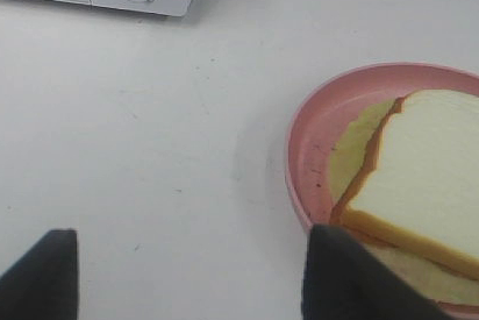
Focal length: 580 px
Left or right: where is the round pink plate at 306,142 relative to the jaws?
Going by the photo, right.
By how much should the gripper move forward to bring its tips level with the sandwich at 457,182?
Approximately 22.6 cm.
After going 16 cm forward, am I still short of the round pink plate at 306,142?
yep
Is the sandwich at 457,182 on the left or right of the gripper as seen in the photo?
Pretty sure it's right.
